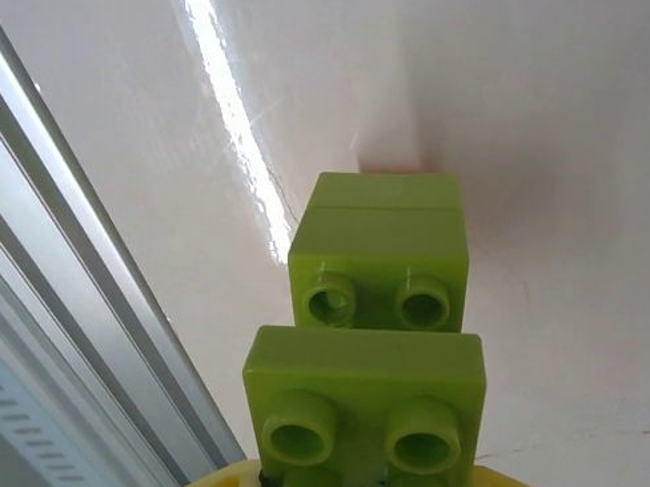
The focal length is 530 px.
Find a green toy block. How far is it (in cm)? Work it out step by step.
Pixel: (366, 414)
Edges: (263, 472), (468, 478)
Size in pixels = sqrt((468 - 263)**2 + (478 - 472)**2) = 205 px
Real size ~ 3.1 cm
Distance = focal length * real size / size in pixels = 530 * 3.1 / 205 = 8.0 cm
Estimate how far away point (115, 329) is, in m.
0.226
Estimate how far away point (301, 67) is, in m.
0.151
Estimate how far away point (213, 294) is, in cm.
20.8
